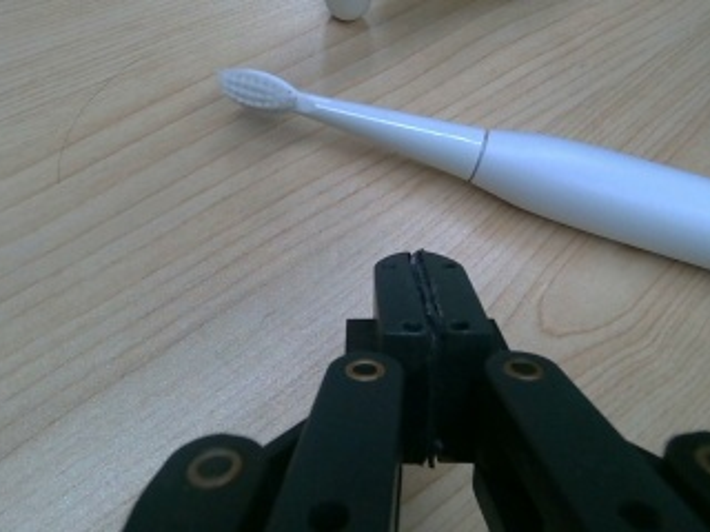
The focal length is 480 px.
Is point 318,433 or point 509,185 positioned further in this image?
point 509,185

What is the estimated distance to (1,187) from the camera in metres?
0.139

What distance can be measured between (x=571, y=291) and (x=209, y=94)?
130 millimetres

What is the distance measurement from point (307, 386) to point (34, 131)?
0.115m

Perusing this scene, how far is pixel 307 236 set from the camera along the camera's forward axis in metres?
0.140

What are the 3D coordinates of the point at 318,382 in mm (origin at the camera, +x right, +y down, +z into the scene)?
(-9, 30, 124)

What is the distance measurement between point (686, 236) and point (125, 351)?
154mm

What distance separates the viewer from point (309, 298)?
133mm

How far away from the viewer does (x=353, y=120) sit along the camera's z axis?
14.7cm

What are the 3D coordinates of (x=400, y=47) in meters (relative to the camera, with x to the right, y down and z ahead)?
(0.017, -0.080, 0.174)

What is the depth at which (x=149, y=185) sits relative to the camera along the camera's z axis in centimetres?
14.3

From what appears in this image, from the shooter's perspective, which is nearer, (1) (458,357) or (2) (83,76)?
(1) (458,357)

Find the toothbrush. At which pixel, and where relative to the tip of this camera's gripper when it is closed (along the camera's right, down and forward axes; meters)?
[582,189], offset (0.052, -0.028, 0.023)

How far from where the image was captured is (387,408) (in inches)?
2.52

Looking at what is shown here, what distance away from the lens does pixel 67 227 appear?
13.6 cm

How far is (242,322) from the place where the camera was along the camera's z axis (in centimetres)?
12.9
